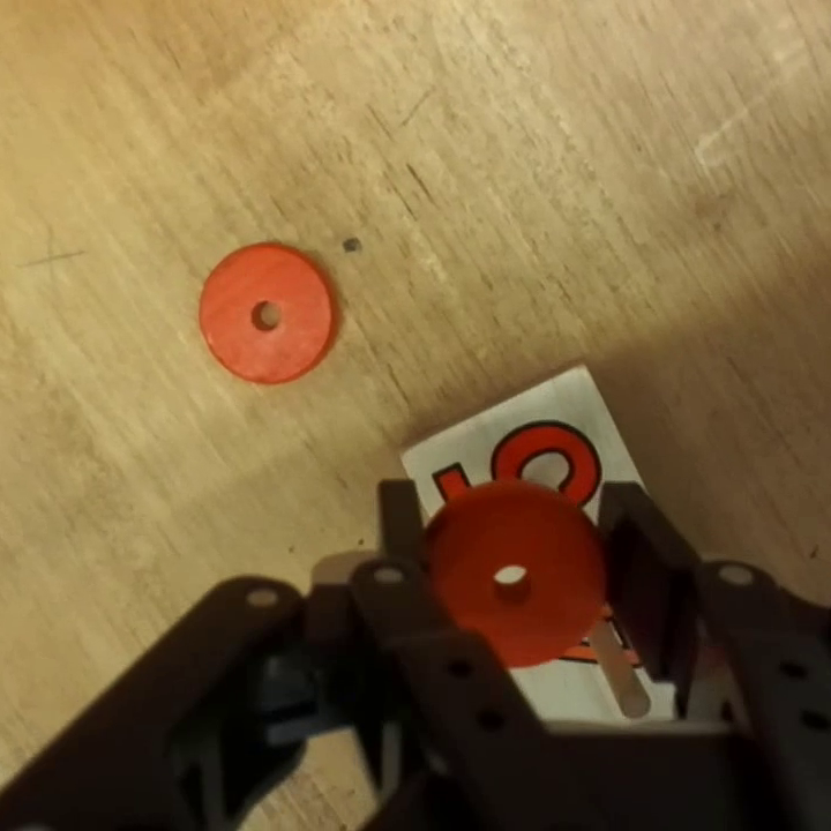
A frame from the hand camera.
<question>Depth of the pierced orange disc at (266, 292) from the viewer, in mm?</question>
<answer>~221 mm</answer>
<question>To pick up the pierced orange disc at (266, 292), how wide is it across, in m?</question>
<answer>~0.036 m</answer>
